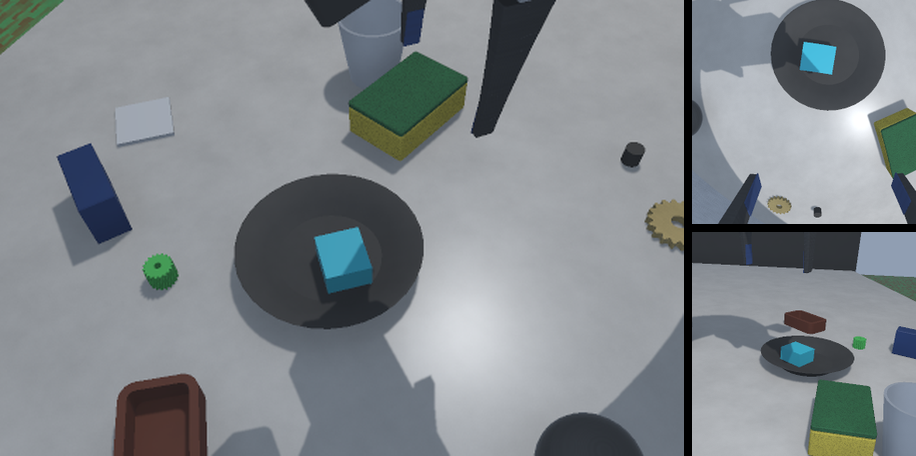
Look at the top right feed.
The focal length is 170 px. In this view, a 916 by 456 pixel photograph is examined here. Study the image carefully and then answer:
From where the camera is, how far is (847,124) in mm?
274

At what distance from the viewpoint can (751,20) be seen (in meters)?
0.234

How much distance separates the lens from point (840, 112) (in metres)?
0.269

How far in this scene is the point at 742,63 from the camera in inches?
9.99

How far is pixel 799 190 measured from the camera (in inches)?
12.45

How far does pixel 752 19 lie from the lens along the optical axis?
234 millimetres

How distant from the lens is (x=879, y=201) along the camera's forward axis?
321 millimetres

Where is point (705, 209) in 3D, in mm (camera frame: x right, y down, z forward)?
(-296, 276, 391)

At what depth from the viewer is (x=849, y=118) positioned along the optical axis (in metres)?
0.271

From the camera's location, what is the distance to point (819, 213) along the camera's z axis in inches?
12.31
